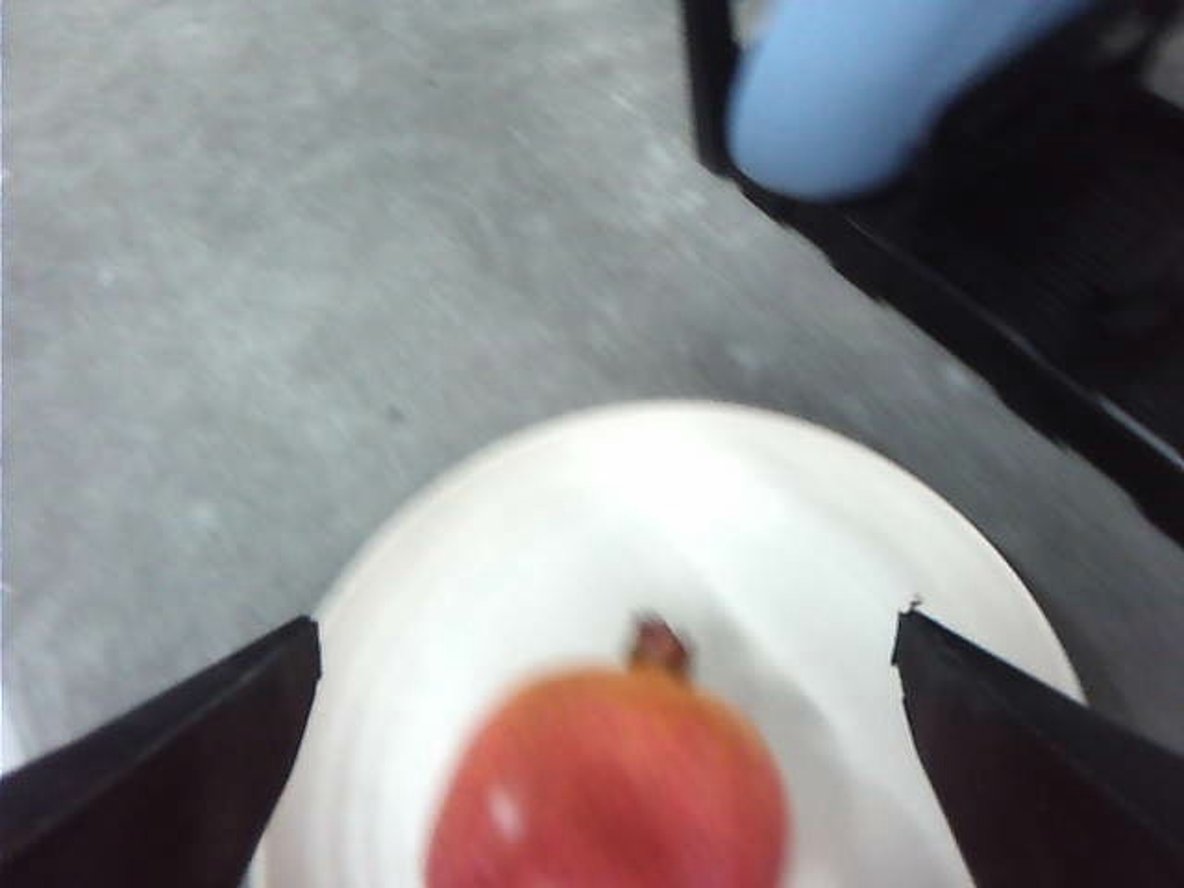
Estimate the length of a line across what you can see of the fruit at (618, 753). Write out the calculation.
Actual span: about 6.3 cm
Opposite edges: (465, 753), (768, 753)
Apparent span = 768 - 465 = 303 px
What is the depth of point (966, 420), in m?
0.251
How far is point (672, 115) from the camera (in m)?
0.332
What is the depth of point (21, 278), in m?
0.359
